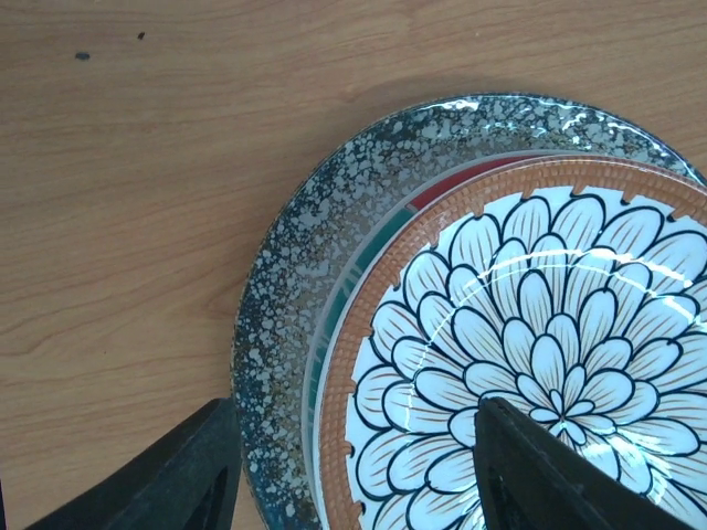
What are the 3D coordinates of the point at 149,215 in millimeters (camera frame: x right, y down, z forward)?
(-100, -25, 215)

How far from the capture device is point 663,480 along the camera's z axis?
0.581 feet

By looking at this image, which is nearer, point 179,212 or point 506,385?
point 506,385

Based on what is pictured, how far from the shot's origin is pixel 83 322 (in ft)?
0.679

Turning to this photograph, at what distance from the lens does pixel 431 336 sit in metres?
0.177

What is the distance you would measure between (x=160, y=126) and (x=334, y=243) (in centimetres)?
10.8

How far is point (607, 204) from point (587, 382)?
0.244 feet

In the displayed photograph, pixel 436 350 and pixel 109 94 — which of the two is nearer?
pixel 436 350

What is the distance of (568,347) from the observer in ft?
0.597

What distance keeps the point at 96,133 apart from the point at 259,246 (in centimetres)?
10.1

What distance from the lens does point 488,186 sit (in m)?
0.159

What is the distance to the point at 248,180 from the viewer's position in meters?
0.221

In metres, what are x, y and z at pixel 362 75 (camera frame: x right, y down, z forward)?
(0.007, -0.103, 0.232)

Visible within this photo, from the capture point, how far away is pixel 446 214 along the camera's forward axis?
0.159 metres

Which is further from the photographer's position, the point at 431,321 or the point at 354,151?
the point at 354,151

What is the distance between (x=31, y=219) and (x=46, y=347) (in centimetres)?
6.3

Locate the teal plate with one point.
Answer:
(324, 342)

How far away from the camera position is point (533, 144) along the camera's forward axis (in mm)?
222
